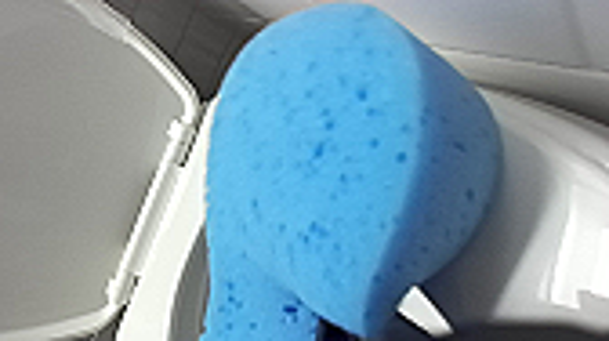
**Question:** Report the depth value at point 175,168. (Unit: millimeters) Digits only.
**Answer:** 336

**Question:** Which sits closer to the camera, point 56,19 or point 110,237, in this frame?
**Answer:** point 56,19

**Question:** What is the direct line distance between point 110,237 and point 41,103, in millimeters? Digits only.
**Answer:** 149

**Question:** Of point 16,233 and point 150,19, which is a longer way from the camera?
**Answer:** point 150,19

